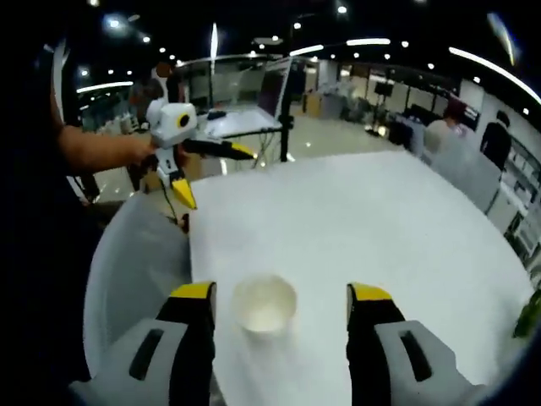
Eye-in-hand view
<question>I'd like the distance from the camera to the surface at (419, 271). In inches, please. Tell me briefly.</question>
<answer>Approximately 11.7 in.</answer>
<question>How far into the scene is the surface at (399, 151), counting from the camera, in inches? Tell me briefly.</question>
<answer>Roughly 36.0 in.</answer>
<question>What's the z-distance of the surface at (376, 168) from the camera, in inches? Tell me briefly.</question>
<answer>That's 26.9 in.</answer>
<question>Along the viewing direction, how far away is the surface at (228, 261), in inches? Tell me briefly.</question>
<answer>Roughly 13.1 in from the viewpoint.</answer>
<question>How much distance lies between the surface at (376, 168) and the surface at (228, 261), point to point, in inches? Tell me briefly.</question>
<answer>Estimated: 26.9 in.</answer>
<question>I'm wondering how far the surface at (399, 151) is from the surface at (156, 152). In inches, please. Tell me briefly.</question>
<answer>My estimate is 47.3 in.</answer>
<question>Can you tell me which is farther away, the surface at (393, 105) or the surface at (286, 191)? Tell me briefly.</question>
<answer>The surface at (393, 105), it's more distant.</answer>
